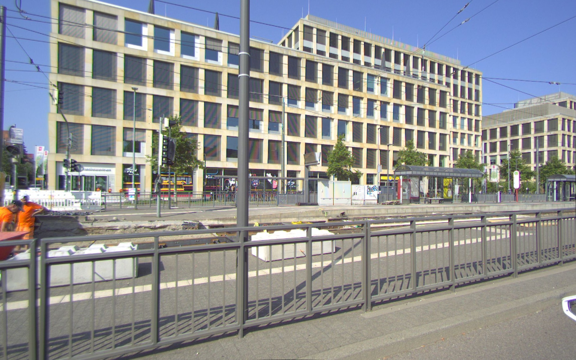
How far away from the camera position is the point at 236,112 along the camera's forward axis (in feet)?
9.07

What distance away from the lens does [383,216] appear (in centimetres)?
1628

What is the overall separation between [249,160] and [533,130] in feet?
259

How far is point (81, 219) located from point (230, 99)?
12.8m

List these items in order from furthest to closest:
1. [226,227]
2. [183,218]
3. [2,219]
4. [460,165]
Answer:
[460,165] → [183,218] → [226,227] → [2,219]

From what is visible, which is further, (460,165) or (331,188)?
(460,165)

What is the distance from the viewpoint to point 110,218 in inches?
500

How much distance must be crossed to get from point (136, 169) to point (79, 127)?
21.1 ft

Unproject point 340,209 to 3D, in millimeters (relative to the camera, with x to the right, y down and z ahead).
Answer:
(2737, 1461, 16155)

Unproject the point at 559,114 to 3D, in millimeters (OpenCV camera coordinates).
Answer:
(65672, -15931, 72110)

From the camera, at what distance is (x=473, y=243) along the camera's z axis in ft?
22.9

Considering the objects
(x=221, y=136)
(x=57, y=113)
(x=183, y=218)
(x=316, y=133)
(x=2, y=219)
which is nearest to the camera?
(x=2, y=219)

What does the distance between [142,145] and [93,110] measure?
543cm

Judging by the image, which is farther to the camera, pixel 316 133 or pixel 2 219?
pixel 316 133

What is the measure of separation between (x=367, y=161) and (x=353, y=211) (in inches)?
1210

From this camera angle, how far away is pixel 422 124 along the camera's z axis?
51418 millimetres

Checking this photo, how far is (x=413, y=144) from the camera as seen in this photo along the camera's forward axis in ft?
164

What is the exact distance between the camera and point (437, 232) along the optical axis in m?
8.30

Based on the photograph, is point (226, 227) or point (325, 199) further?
point (325, 199)

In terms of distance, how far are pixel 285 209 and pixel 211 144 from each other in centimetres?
2251

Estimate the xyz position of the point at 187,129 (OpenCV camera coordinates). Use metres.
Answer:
(-11.69, -5.79, 33.80)

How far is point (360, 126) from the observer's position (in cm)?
4522

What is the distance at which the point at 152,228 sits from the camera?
1279 cm
